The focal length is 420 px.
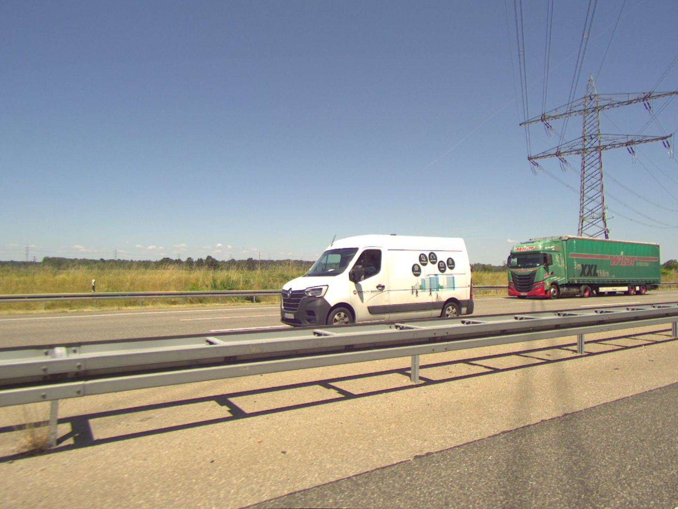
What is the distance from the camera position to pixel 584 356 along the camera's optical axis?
701cm

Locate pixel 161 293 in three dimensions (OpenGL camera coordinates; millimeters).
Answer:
(-8848, -1886, -20332)

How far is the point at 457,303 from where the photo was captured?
38.6 ft

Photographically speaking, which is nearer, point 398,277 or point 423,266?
point 398,277

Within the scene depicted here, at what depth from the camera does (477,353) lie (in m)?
7.28

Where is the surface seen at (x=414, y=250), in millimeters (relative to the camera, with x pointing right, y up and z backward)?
(1994, 90, -11242)

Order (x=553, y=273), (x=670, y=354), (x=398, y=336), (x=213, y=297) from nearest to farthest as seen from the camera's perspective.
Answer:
(x=398, y=336) < (x=670, y=354) < (x=213, y=297) < (x=553, y=273)

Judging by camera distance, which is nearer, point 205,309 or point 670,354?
point 670,354

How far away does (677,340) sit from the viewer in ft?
28.8

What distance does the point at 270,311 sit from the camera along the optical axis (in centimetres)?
1579

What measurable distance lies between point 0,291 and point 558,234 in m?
33.6

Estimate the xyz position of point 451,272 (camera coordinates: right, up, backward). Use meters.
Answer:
(3.11, -0.49, -11.86)

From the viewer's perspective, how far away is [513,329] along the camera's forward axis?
6.14 meters

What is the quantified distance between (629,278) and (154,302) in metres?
34.3

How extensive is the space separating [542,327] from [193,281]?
71.0ft

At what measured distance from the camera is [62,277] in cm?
2238

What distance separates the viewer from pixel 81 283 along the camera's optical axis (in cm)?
2178

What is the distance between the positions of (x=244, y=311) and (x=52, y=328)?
6.38 m

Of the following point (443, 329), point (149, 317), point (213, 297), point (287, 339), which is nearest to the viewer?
point (287, 339)

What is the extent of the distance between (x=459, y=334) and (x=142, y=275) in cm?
2264

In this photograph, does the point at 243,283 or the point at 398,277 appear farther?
the point at 243,283

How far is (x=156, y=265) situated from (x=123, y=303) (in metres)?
6.80

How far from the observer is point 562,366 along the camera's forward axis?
6.38 meters
